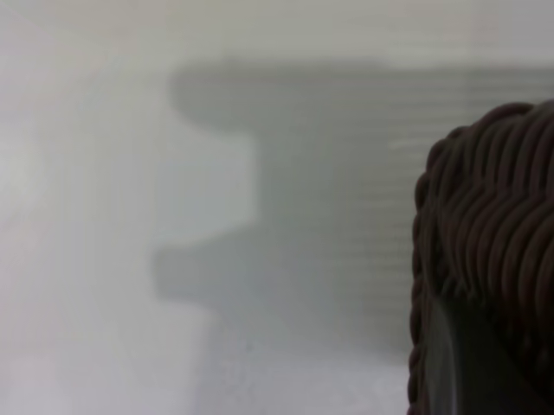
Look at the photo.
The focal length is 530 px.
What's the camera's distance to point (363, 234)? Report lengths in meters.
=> 0.231 m.
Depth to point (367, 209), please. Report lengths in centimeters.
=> 23.0 cm.
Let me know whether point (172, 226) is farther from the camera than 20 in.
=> No.
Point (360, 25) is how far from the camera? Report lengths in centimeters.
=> 22.1 cm.
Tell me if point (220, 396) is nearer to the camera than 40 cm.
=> Yes.
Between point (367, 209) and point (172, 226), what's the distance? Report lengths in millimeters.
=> 84 mm.
